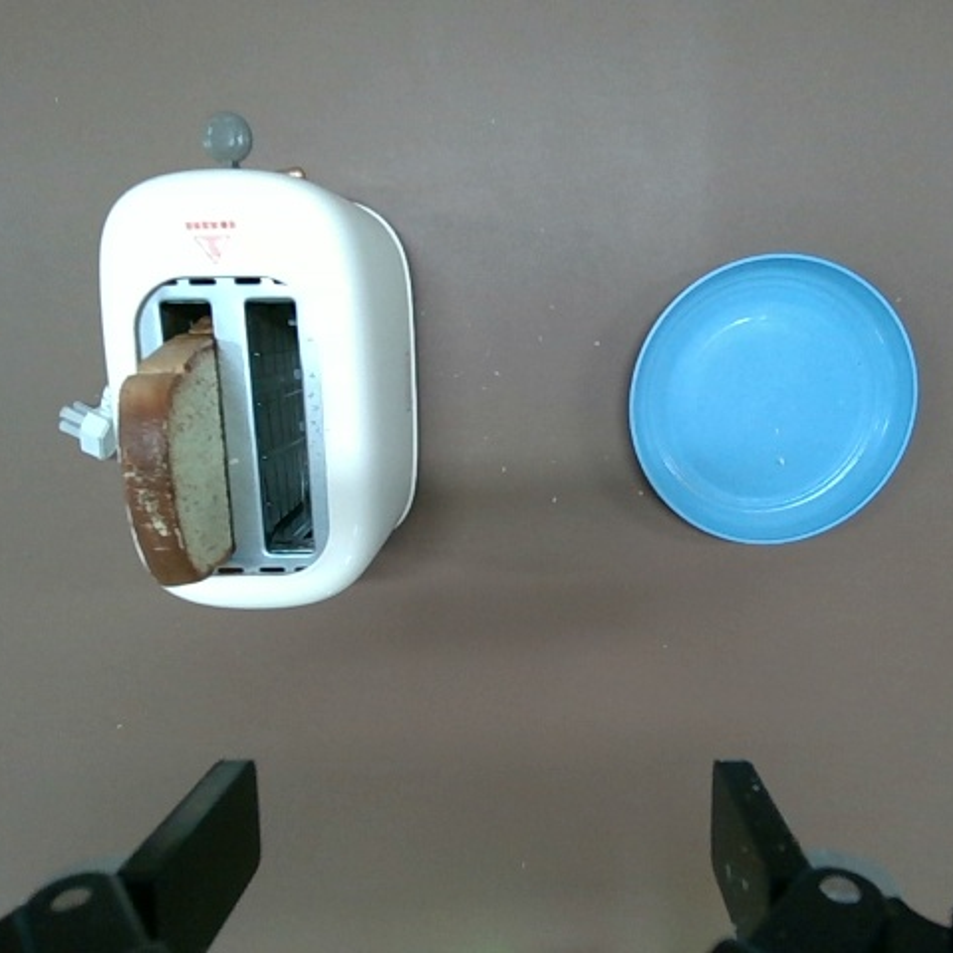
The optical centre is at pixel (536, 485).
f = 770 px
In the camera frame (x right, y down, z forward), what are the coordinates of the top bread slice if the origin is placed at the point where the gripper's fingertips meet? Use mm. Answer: (-142, -97, 154)
